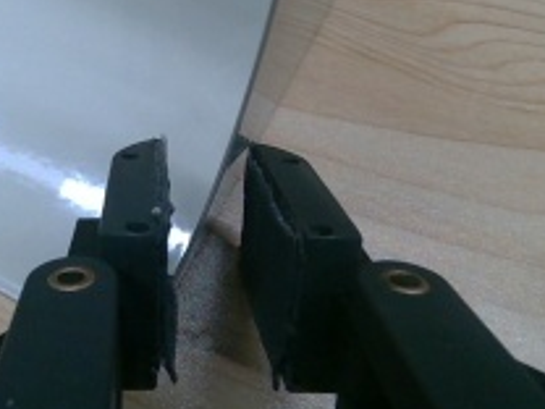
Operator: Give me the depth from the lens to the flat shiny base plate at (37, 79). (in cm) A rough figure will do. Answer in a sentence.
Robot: Along the camera's viewing axis, the flat shiny base plate at (37, 79) is 12 centimeters out.
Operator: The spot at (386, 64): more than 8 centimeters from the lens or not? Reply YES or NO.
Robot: YES.
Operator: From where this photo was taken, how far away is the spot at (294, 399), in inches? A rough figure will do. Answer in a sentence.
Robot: The camera sees the spot at (294, 399) at a depth of 4 inches.
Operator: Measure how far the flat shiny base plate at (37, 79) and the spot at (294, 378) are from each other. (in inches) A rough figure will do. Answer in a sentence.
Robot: The distance from the flat shiny base plate at (37, 79) to the spot at (294, 378) is 3 inches.
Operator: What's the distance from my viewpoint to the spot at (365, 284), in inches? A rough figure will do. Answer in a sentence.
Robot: The spot at (365, 284) sits 3 inches from the camera.
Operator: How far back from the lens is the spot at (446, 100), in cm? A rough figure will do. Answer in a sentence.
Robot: The depth of the spot at (446, 100) is 14 centimeters.
